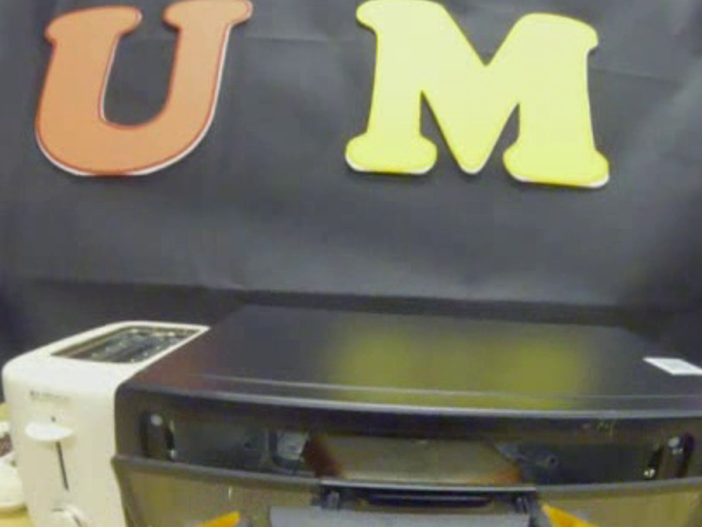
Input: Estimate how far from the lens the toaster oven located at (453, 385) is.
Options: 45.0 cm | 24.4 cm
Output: 24.4 cm
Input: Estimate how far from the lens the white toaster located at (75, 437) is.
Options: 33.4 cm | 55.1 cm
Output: 33.4 cm
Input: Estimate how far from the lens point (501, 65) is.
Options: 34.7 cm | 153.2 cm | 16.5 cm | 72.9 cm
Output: 72.9 cm
